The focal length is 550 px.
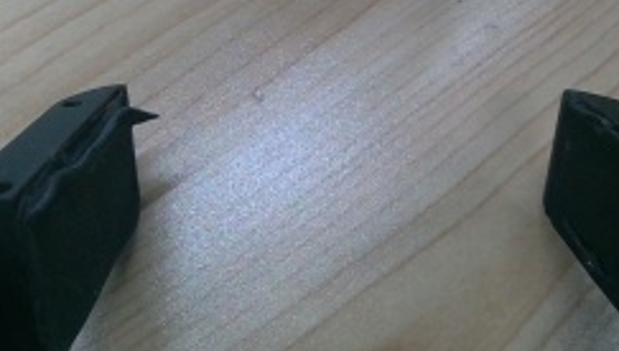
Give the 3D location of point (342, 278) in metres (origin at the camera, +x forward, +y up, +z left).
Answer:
(0.104, -0.019, -0.006)

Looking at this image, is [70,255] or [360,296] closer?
[70,255]

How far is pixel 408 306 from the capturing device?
0.337 ft

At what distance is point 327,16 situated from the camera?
0.124 meters

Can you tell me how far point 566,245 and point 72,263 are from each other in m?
0.088

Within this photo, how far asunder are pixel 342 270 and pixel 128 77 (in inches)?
2.35

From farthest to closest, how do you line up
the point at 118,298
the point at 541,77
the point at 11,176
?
1. the point at 541,77
2. the point at 118,298
3. the point at 11,176

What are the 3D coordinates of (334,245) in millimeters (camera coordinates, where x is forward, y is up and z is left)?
(106, -13, -5)

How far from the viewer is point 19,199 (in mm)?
63

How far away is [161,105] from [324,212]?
0.040m

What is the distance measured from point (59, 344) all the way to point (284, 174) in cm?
5.2

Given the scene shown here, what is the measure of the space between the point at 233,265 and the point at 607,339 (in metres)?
0.070

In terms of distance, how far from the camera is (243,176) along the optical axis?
11.0 centimetres

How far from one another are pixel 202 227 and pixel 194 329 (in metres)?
0.018

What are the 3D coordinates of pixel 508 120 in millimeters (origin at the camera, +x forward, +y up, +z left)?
(118, 12, -43)

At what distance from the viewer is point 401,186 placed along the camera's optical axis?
11.1 cm

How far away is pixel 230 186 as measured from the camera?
109 mm

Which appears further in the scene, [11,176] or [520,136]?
[520,136]

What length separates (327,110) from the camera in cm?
11.6

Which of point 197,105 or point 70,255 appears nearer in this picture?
point 70,255

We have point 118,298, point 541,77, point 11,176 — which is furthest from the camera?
point 541,77

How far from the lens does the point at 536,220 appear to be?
11.0cm

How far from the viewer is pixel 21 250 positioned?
0.210 feet
